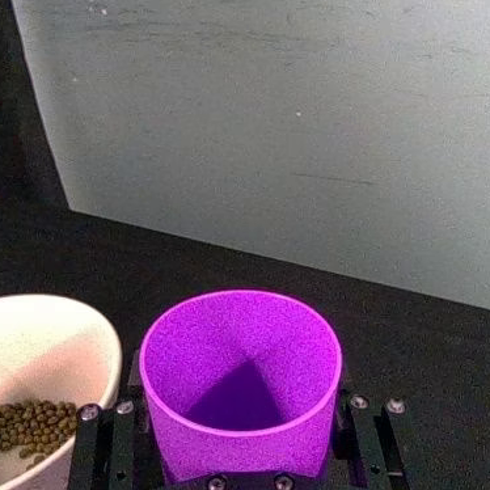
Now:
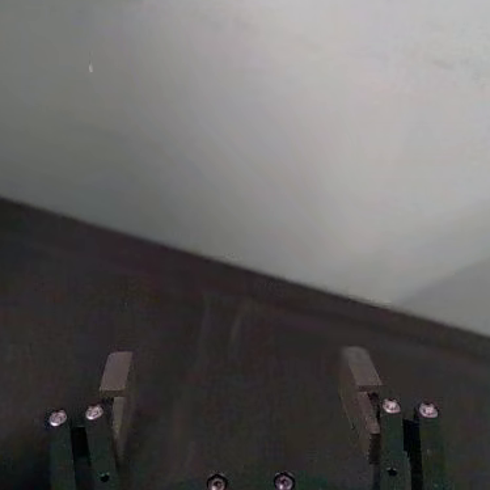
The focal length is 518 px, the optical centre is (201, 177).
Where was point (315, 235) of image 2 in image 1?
out of view
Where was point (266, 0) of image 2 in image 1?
[484, 19]
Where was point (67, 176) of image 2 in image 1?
[282, 217]
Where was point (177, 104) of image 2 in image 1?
[391, 137]
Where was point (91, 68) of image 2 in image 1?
[299, 113]
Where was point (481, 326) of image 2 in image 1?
out of view
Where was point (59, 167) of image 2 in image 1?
[273, 208]
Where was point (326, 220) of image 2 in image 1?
out of view
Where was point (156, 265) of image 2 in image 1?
[423, 317]
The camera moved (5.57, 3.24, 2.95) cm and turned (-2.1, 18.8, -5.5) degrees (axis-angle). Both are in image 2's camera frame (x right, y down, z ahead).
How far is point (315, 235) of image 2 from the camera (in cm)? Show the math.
In image 1: out of view, so can't triangulate
Depth by eye ≈ 70.8 cm
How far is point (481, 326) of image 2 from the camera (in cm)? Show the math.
In image 1: out of view, so can't triangulate
Depth by eye ≈ 70.3 cm
